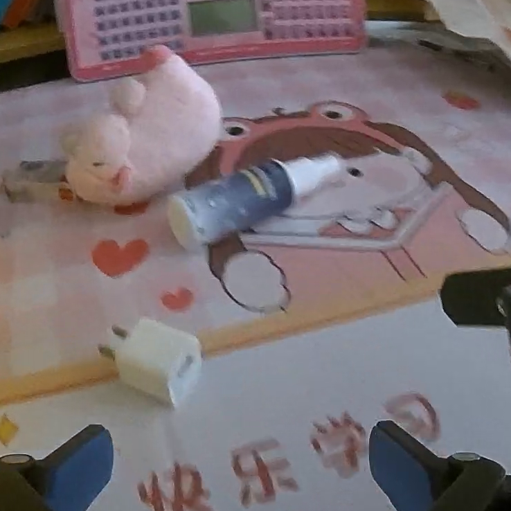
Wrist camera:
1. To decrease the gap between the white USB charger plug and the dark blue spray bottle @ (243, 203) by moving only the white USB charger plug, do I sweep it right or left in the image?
right
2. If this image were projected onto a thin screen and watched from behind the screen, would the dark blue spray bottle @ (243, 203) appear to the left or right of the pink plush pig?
left
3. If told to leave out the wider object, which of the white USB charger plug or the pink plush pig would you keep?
the white USB charger plug
